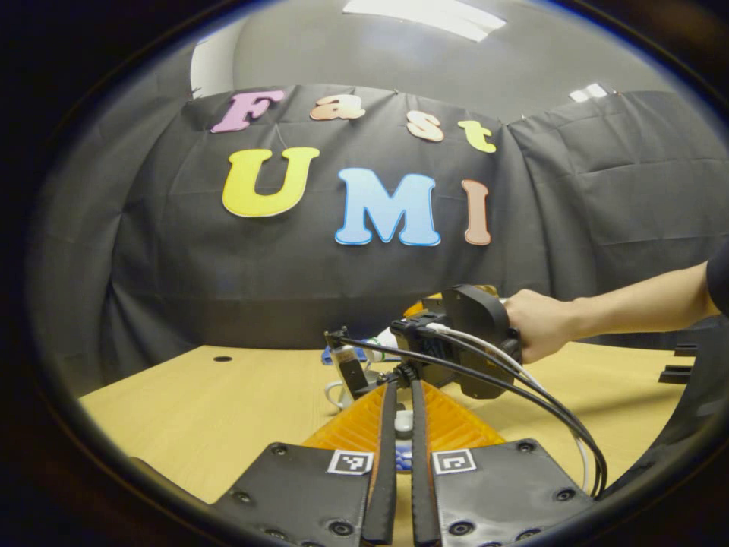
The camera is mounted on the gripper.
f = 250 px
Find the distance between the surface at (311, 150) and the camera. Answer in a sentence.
The surface at (311, 150) lies at roughly 79.6 centimeters from the camera.
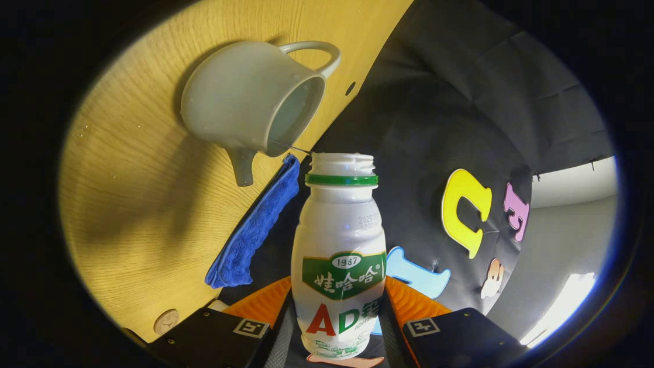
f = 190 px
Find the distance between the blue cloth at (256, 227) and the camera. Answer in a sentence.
The blue cloth at (256, 227) lies at roughly 36.5 centimeters from the camera.
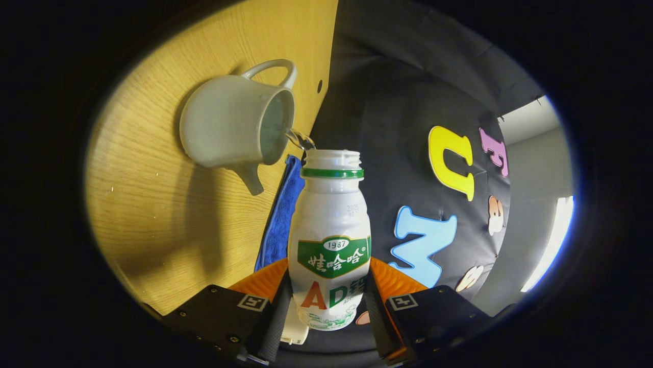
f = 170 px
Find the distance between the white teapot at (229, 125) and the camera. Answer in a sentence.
The white teapot at (229, 125) lies at roughly 7.6 centimeters from the camera.
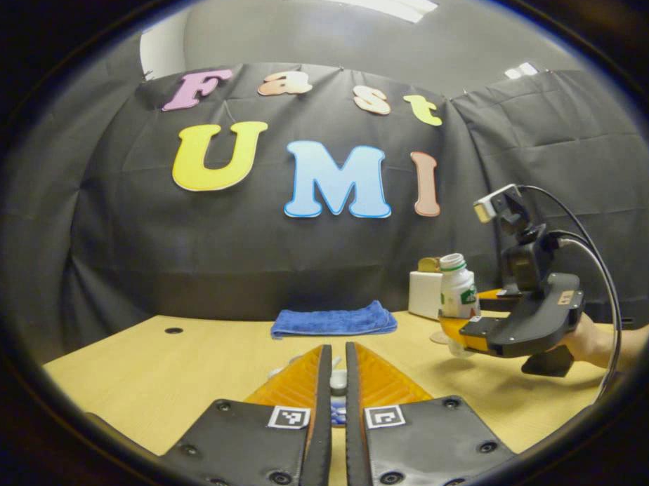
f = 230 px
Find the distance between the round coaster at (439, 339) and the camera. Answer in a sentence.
The round coaster at (439, 339) lies at roughly 44.7 centimeters from the camera.
